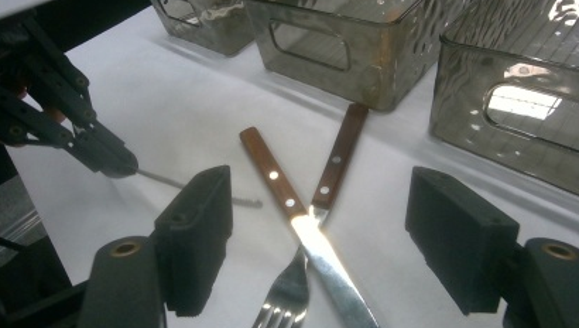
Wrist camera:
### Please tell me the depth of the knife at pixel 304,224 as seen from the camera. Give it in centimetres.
Somewhere near 19.3 centimetres.

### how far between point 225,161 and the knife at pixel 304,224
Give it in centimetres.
~9.5 centimetres

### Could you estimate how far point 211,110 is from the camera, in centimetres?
I'd estimate 30.1 centimetres.

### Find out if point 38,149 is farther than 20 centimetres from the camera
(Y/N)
Y

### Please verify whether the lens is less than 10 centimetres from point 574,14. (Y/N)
N

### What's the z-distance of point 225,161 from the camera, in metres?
Maybe 0.253 metres.

